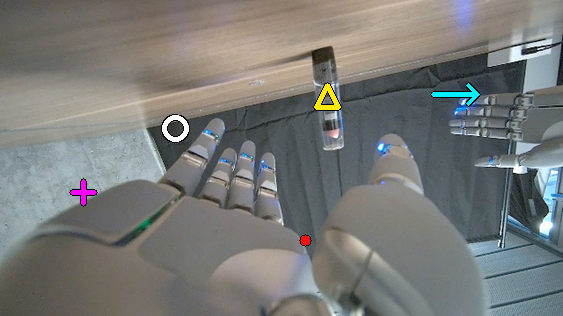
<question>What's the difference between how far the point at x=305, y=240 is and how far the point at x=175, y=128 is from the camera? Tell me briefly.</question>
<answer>About 9.1 in.</answer>
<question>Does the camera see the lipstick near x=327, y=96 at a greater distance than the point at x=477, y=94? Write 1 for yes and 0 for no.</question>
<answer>0</answer>
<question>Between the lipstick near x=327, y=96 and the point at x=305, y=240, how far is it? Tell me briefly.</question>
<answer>Close to 39.6 in.</answer>
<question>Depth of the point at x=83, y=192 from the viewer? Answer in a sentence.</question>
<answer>I'd say 21.1 in.</answer>
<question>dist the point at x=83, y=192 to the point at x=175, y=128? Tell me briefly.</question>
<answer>Approximately 14.5 in.</answer>
